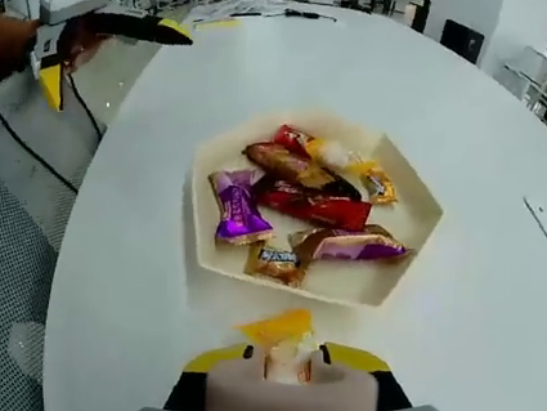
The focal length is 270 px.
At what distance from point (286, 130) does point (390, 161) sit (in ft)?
0.367

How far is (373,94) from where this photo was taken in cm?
41.1

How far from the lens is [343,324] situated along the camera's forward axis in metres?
0.171

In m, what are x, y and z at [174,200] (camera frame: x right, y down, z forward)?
(-0.092, -0.006, 0.241)

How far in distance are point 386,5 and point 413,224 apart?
22.545 feet

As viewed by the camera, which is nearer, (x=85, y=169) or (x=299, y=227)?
(x=299, y=227)

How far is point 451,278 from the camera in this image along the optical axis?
0.634 ft

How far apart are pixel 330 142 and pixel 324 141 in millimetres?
12

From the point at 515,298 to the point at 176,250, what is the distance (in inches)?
12.61

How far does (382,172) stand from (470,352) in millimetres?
188

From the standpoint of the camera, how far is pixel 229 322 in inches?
6.69

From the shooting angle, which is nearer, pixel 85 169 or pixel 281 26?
pixel 85 169

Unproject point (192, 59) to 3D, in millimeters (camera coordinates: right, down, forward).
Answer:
(-173, -309, 498)

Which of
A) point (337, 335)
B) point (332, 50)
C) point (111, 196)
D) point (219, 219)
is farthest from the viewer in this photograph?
point (332, 50)

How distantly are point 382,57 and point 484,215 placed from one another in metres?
0.529

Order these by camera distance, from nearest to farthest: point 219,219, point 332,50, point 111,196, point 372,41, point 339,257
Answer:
point 339,257 → point 219,219 → point 111,196 → point 332,50 → point 372,41

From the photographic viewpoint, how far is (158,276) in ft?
0.623

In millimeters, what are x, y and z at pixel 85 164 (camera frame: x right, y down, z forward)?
(-248, -60, 295)

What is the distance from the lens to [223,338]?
0.162m

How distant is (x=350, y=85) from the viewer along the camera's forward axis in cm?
42.6

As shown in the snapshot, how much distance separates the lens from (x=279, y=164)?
0.238m

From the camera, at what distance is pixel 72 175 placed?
27.0 centimetres

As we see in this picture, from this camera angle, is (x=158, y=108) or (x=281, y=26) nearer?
(x=158, y=108)
